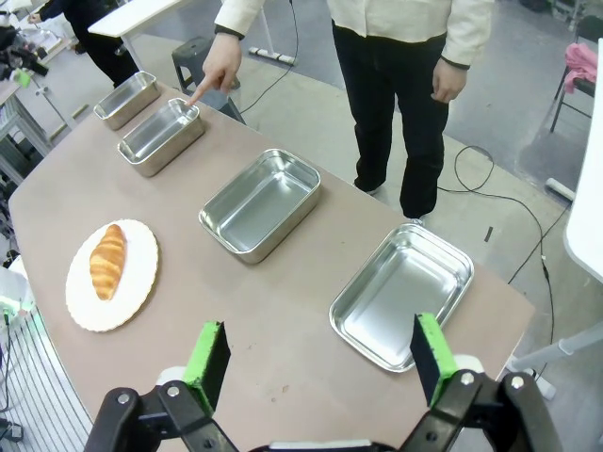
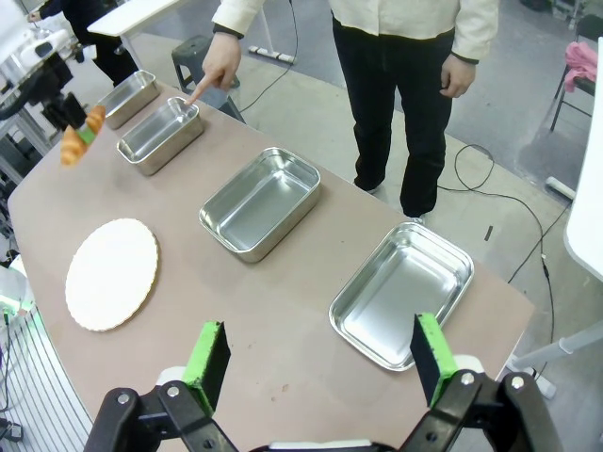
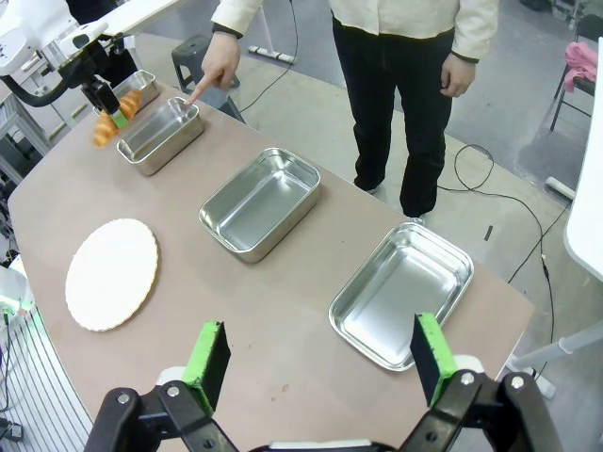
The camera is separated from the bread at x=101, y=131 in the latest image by 54.9 cm.
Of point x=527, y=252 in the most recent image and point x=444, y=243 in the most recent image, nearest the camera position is point x=444, y=243 in the most recent image.
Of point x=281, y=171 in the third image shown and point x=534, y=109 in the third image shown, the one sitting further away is point x=534, y=109 in the third image shown.
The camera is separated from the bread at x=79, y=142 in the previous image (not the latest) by 49.0 cm.
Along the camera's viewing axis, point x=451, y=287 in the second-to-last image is 45.3 cm out.
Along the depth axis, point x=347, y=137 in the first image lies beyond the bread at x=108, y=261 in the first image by 135.3 cm.
